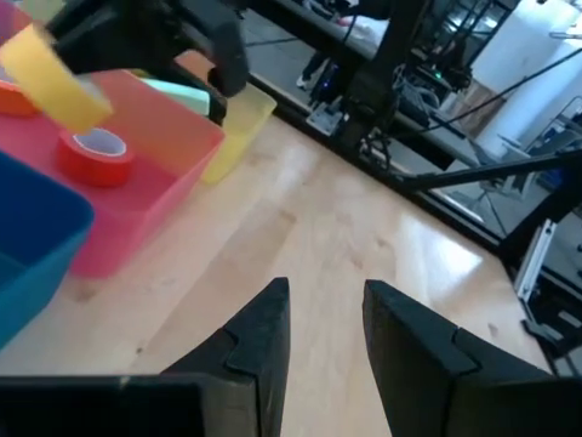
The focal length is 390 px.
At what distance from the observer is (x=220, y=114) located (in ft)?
1.512

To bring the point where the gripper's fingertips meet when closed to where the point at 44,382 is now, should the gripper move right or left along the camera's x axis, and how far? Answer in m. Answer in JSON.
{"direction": "left", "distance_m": 0.032}

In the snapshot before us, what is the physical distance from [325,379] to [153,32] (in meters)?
0.272

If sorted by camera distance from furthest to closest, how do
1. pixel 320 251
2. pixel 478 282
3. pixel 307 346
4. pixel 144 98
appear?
pixel 478 282, pixel 320 251, pixel 144 98, pixel 307 346

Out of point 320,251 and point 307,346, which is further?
point 320,251

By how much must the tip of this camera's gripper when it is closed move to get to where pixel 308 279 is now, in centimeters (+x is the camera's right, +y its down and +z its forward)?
(0.8, 3.9, 27.4)

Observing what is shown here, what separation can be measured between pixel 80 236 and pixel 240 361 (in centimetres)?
16.9

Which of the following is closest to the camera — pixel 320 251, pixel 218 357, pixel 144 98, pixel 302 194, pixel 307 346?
pixel 218 357

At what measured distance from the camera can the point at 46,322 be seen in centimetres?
22.5

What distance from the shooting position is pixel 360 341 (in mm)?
350

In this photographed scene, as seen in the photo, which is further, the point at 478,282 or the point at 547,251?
the point at 547,251

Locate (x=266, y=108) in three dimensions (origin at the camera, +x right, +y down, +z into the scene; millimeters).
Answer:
(-33, -144, 516)

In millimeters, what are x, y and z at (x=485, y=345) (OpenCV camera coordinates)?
(34, 22, 68)

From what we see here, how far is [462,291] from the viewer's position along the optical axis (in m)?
0.535

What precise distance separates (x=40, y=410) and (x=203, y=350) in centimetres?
3.2

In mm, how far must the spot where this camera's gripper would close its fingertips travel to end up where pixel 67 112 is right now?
176

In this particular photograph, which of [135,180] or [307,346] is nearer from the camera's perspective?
[307,346]

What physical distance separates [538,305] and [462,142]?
54.7 cm

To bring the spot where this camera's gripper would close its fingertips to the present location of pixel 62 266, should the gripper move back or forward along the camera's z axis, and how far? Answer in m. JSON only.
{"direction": "forward", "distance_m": 0.096}

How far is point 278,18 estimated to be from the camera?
3.324 ft

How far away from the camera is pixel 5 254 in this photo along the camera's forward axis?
242mm

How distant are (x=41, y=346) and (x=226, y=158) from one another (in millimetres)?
262

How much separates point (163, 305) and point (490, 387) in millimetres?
256

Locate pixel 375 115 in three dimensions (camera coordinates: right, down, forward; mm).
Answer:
(149, -181, 697)

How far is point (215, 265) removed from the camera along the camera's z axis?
0.335 m

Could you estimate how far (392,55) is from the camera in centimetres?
62.1

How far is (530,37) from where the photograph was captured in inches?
165.60
